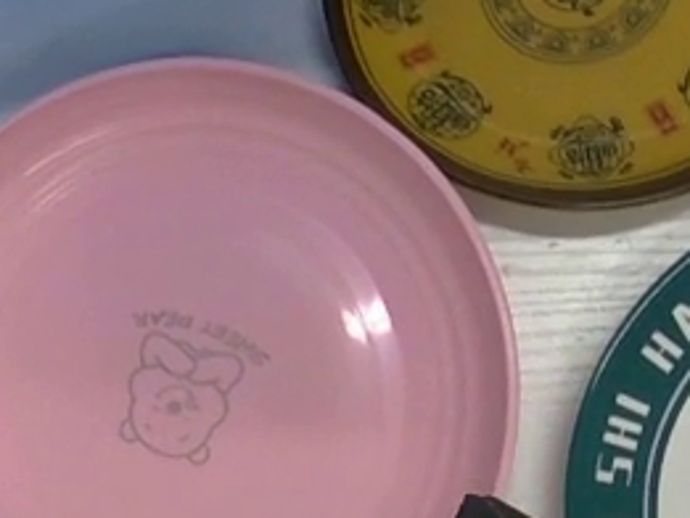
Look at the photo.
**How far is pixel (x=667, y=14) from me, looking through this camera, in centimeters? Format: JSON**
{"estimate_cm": 32.5}

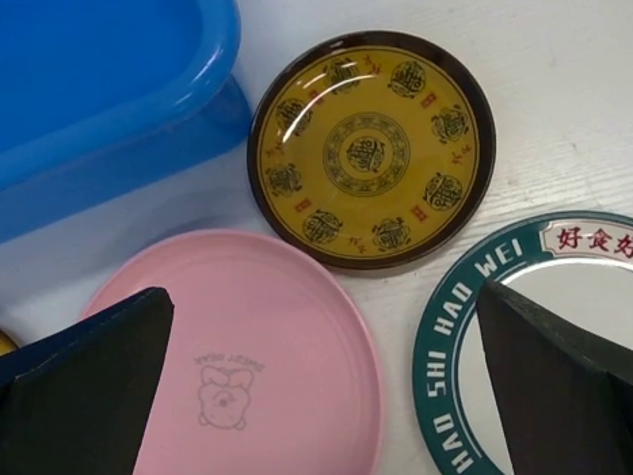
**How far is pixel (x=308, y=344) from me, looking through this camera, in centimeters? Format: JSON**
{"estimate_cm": 32.4}

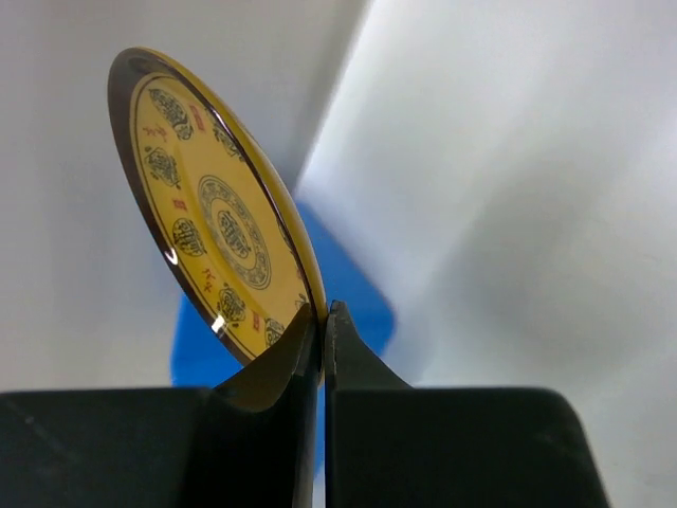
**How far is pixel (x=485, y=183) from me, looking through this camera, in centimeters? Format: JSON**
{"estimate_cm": 33.2}

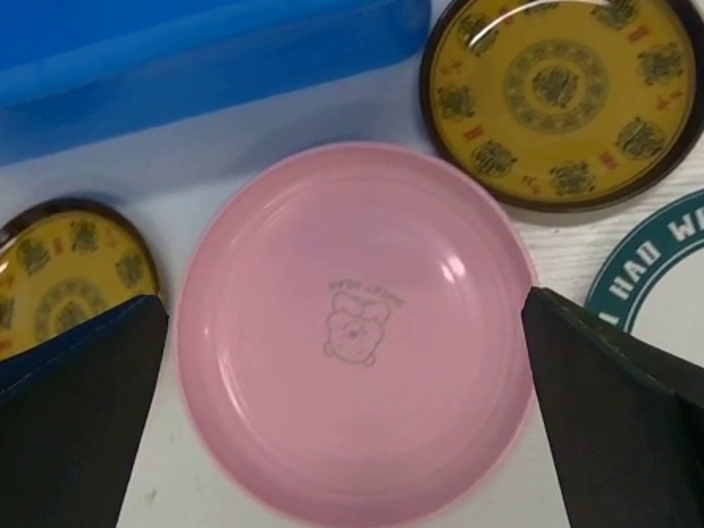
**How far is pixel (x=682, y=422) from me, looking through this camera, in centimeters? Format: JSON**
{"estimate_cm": 7.5}

